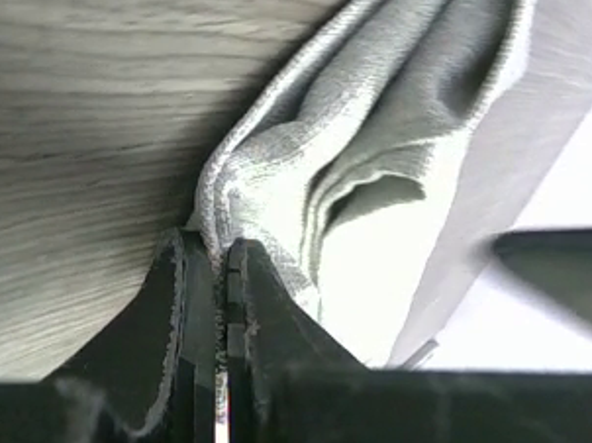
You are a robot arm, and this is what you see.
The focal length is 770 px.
Question: Could you tell me how far apart the spot at pixel (204, 22) and the spot at pixel (159, 359) really are in cm? A rough figure will do. Digits only.
Answer: 7

Question: Quick sanity check: the cloth near (408, 97) more than 33 cm out from the camera? Yes or no?
Answer: No.

Question: If you measured from the camera, would the spot at pixel (296, 181) or the spot at pixel (159, 359) be closer?
Answer: spot at pixel (159, 359)

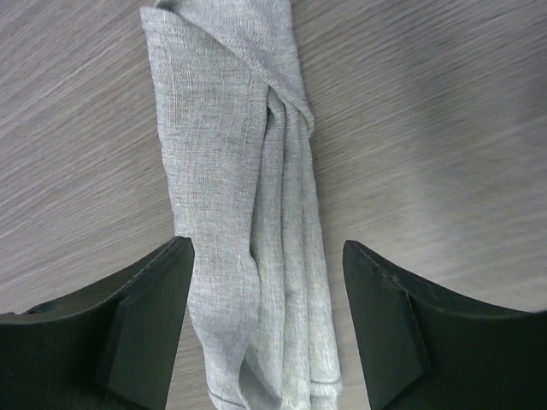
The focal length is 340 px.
Question: Could you tell me how far apart the spot at pixel (302, 65) and the napkin near (231, 171) really are in cm? A rough figure will do. Digits only.
Answer: 7

Question: Quick sanity check: the spot at pixel (11, 282) more than 13 cm out from the camera? Yes or no?
Answer: Yes.

Question: If you measured from the camera, would the spot at pixel (302, 65) or the spot at pixel (367, 368) be closer?
Answer: spot at pixel (367, 368)

